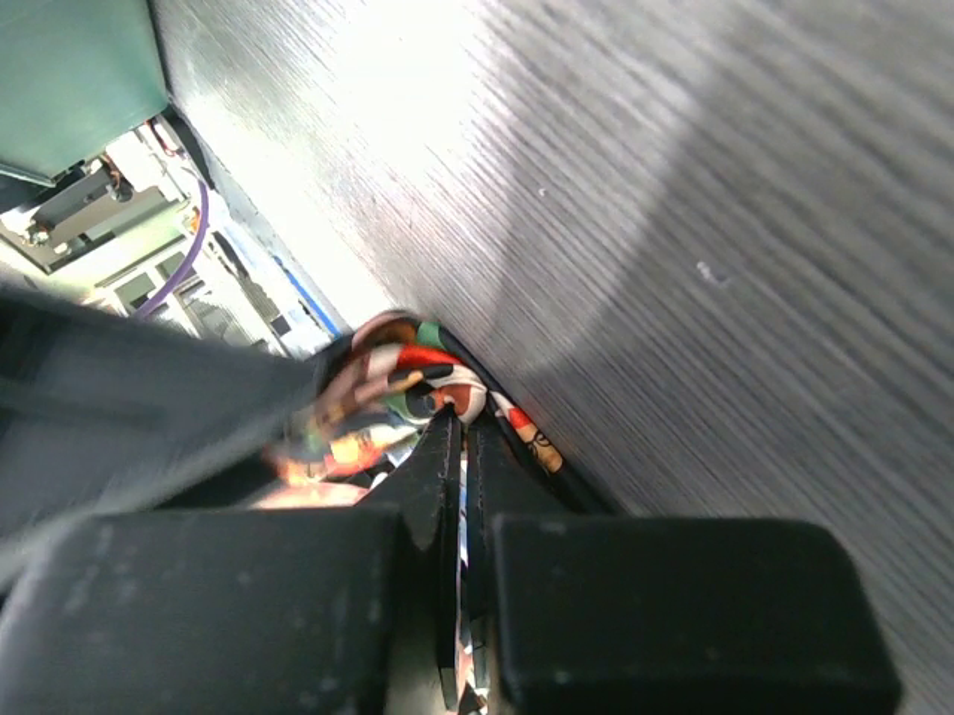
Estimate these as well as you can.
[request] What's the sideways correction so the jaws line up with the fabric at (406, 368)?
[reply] About 0.016 m to the left, I think.
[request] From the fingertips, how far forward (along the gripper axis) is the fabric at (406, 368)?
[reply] 0.010 m or so.
